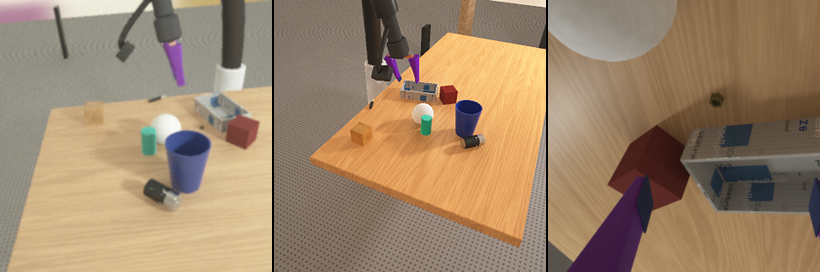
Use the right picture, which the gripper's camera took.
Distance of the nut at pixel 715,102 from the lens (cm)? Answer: The distance from the camera to the nut at pixel 715,102 is 23.4 cm.
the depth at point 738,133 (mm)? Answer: Measured from the camera, point 738,133 is 240 mm away.
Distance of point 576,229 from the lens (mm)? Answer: The estimated depth of point 576,229 from the camera is 549 mm.
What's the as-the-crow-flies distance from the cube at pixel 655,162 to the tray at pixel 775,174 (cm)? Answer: A string stretched from the cube at pixel 655,162 to the tray at pixel 775,174 would measure 10.5 cm.
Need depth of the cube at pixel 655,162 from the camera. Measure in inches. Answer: The range from the camera to the cube at pixel 655,162 is 10.4 in.
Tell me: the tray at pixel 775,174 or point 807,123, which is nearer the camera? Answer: Between the tray at pixel 775,174 and point 807,123, the lens is nearest to point 807,123.
